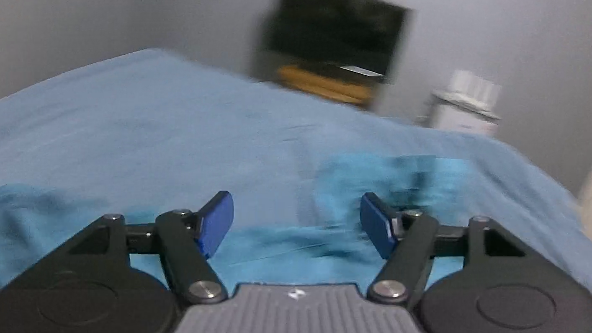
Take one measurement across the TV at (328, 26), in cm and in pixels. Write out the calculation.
Actual size ≈ 72.8 cm
Edge pixels: (274, 11), (396, 45)
Apparent size = √((396 − 274)² + (45 − 11)²) = 127 px
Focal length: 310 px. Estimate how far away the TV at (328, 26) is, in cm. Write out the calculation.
Distance = focal length × actual size ÷ apparent size = 310 × 72.8 ÷ 127 = 177.7 cm
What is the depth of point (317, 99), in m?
1.081
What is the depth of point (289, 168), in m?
0.636
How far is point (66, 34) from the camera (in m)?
1.442
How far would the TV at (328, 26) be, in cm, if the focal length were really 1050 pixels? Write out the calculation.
Distance = focal length × actual size ÷ apparent size = 1050 × 72.8 ÷ 127 = 601.9 cm
